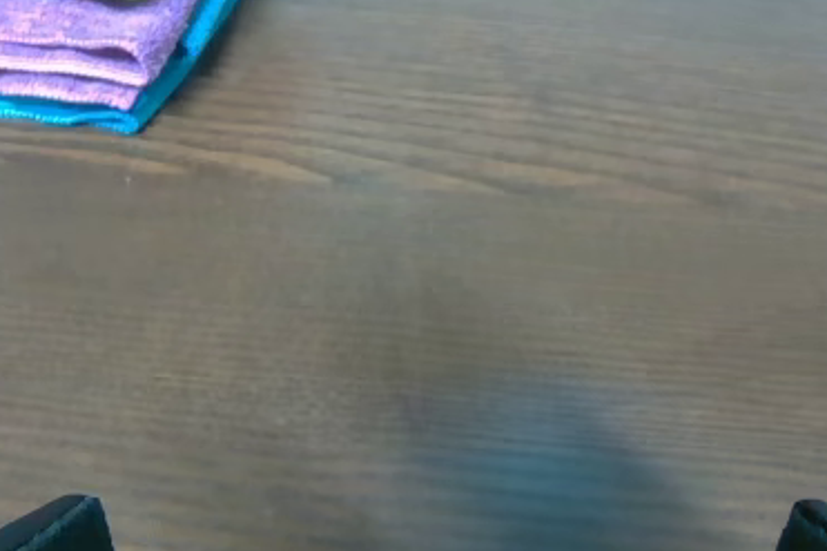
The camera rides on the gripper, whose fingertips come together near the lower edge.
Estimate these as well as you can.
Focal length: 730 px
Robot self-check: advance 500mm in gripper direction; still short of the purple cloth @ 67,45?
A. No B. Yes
A
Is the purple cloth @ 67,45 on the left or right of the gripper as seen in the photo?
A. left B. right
A
